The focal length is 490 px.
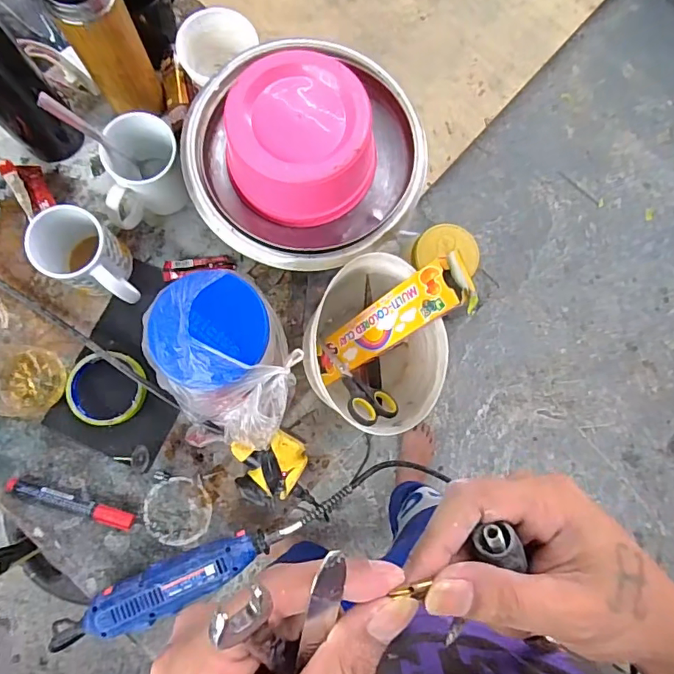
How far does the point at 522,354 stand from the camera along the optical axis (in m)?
1.417

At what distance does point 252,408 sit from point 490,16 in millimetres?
1537

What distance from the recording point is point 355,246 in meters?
0.526

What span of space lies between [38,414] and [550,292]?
1327 millimetres

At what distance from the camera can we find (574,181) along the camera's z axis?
1516 mm

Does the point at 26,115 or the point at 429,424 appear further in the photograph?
the point at 429,424

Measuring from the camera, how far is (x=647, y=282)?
4.854ft

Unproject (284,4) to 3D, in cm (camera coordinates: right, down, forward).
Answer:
(-16.0, -100.8, 149.5)

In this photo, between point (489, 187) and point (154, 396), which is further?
point (489, 187)

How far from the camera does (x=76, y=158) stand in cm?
63.5

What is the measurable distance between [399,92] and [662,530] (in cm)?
141.9

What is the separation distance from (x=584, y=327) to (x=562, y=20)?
941 millimetres

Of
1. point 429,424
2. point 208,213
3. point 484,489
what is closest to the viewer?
point 484,489

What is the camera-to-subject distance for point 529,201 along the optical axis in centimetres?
148.6

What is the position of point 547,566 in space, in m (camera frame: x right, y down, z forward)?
(0.090, 0.098, 0.209)

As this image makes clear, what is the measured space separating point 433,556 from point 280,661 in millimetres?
76

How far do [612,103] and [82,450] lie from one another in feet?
5.751

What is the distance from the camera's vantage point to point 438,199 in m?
1.455

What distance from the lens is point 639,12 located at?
65.39 inches

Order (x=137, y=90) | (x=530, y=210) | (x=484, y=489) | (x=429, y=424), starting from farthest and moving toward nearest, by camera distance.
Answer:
(x=530, y=210)
(x=429, y=424)
(x=137, y=90)
(x=484, y=489)

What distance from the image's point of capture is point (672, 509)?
1.375 metres

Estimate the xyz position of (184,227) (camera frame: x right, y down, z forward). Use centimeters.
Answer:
(-19.5, -14.0, 63.0)

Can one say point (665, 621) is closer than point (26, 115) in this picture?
Yes
